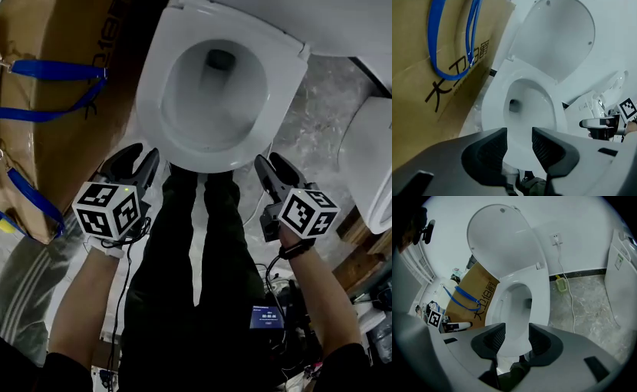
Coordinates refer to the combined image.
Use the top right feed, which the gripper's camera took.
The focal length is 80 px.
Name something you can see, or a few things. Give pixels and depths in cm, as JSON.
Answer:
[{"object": "seat", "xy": [554, 114], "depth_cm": 34.0}, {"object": "upright lid", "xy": [560, 37], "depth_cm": 24.9}]

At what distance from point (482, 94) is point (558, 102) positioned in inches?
22.38

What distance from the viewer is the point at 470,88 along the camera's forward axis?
376 mm

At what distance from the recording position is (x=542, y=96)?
1.435 feet

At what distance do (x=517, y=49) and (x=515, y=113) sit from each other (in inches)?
14.87

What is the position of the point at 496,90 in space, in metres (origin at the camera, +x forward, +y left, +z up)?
(0.248, 0.058, 0.023)

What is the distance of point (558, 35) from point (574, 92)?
2.736 feet

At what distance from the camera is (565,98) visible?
93.0 cm

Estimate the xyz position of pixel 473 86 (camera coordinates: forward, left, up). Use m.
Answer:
(0.399, 0.228, 0.058)

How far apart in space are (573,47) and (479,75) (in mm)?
528

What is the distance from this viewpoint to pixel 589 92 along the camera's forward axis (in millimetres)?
694

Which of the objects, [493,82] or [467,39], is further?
[493,82]

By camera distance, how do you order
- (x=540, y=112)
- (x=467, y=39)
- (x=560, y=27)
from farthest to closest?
(x=540, y=112) → (x=560, y=27) → (x=467, y=39)

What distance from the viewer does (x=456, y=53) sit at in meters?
0.148

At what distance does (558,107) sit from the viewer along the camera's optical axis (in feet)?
1.164

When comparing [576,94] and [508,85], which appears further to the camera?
[576,94]

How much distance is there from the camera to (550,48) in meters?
0.297

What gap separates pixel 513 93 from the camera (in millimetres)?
470
